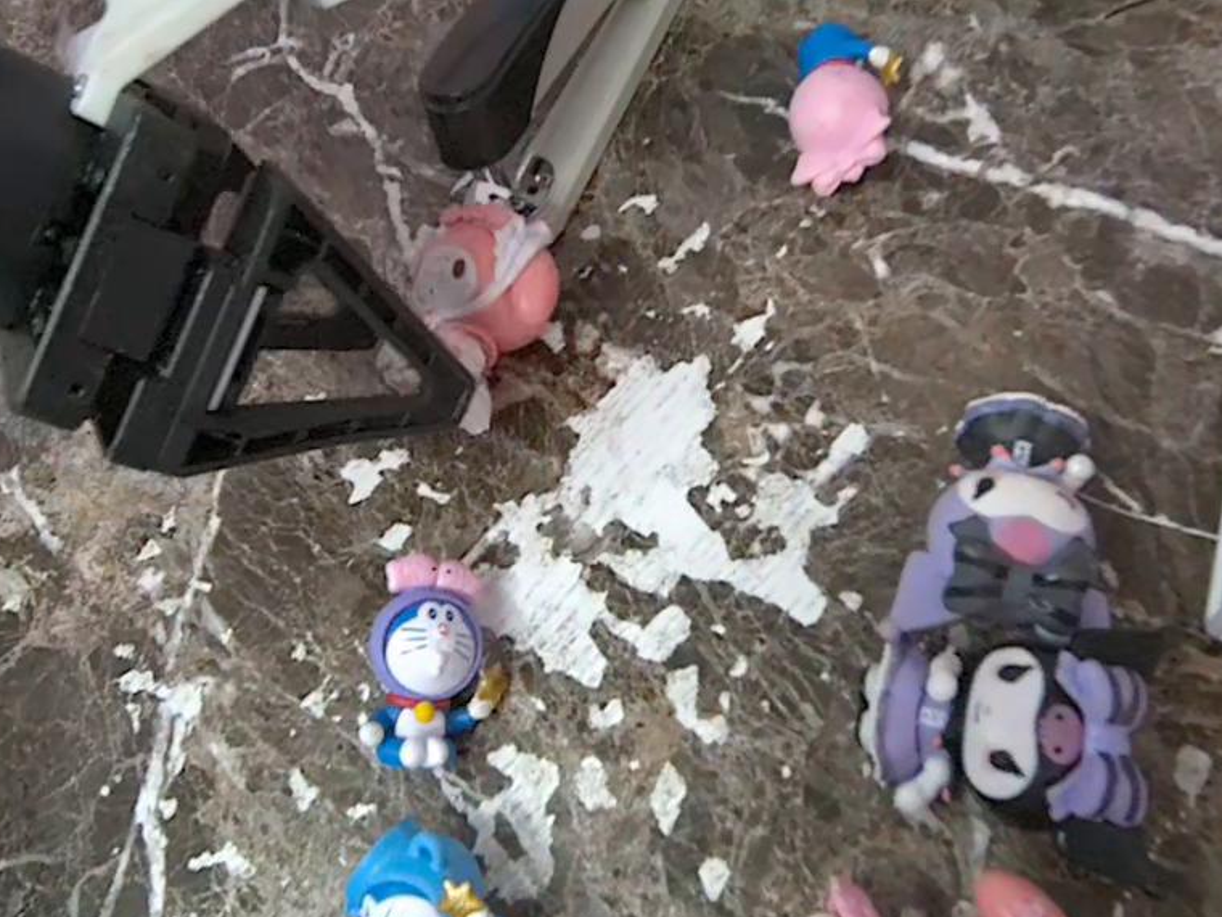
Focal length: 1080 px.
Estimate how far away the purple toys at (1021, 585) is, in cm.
23.6
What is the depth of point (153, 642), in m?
0.33
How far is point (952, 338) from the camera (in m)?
0.30
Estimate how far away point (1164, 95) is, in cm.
32.0
